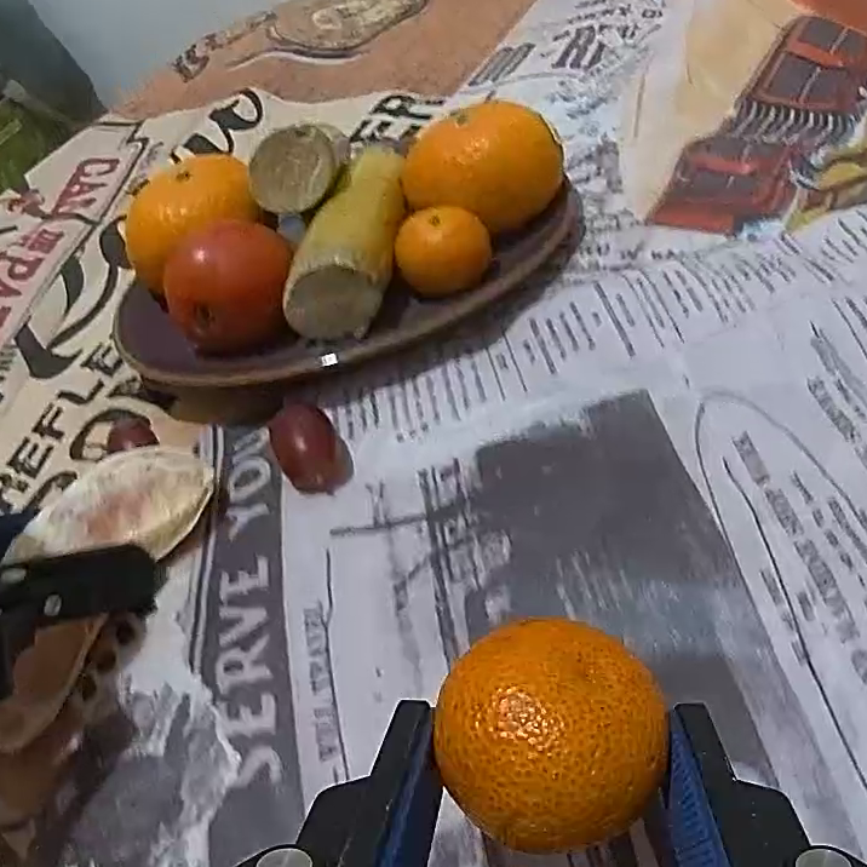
Q: need distance the small orange seen at (550, 724) to the red tomato-like fruit seen at (227, 270)
A rough figure will do.
A: 20 cm
Q: How wide does the small orange seen at (550, 724) measure? A rough figure will do.
A: 3 cm
